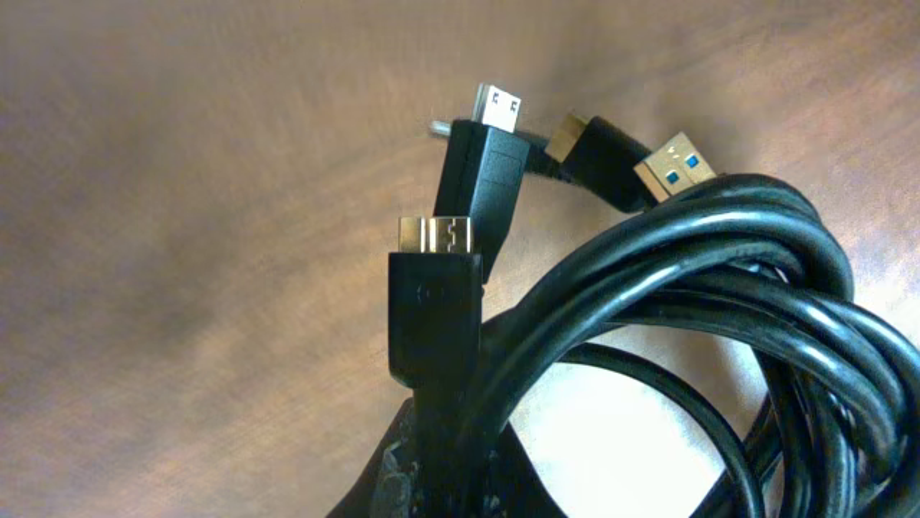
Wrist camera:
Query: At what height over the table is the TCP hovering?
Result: ~185 millimetres
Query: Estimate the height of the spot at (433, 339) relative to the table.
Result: ~199 millimetres
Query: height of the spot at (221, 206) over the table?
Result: ~0 millimetres
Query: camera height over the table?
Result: ~279 millimetres
